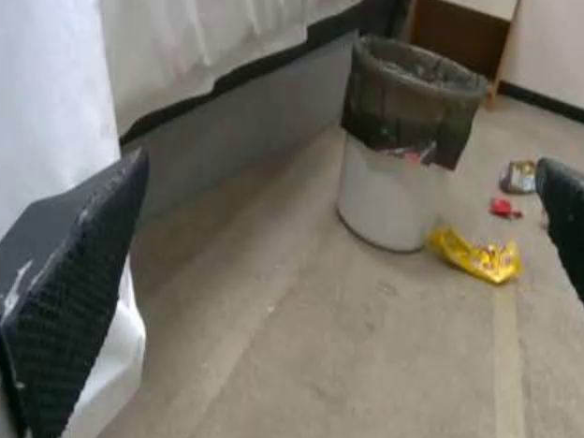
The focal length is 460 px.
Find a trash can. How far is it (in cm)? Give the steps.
Position in the image: (412, 100)
Endpoints: (346, 131), (456, 164)
Size in pixels = √((456 - 346)² + (164 - 131)²) = 115 px
True size ≈ 19.9 cm
Distance = focal length · true size / size in pixels = 460 · 19.9 / 115 = 79.6 cm
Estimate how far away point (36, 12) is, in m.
0.300
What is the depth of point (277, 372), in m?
0.576
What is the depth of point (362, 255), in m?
0.824
